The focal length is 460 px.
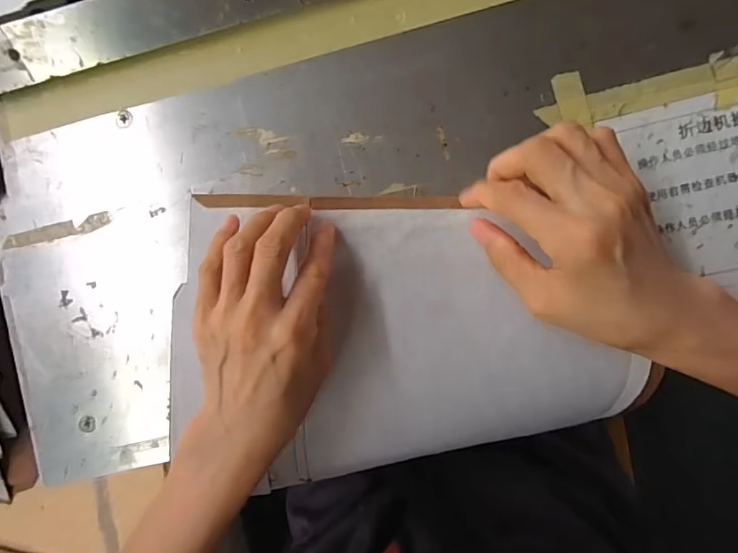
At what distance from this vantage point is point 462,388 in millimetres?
304

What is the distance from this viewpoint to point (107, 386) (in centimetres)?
31.8

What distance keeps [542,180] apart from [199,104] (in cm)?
23.2

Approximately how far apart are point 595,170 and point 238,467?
24.6 cm

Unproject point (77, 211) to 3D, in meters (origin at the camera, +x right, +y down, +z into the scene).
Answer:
(-0.204, -0.046, 0.321)

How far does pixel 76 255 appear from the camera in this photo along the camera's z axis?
1.040 ft

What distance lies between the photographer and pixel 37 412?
12.73 inches

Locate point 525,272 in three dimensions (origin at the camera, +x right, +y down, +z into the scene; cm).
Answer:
(8.5, -0.2, 25.2)

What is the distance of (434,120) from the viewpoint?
0.30 m

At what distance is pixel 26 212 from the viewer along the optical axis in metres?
0.33

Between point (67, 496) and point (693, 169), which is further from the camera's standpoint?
point (67, 496)

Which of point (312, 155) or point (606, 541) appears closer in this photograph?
point (312, 155)

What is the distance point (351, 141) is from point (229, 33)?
109 mm

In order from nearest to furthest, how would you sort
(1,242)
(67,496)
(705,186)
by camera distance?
(705,186), (1,242), (67,496)

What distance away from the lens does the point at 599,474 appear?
504mm

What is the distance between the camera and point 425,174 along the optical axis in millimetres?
304

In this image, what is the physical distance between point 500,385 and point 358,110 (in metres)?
0.20

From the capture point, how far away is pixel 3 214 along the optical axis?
1.072 ft

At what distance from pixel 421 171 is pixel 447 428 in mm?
174

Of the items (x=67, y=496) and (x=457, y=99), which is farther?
(x=67, y=496)

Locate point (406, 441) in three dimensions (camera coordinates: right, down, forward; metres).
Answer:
(0.026, 0.113, 0.317)

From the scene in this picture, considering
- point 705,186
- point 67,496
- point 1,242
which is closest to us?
point 705,186

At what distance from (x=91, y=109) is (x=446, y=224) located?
10.42 inches
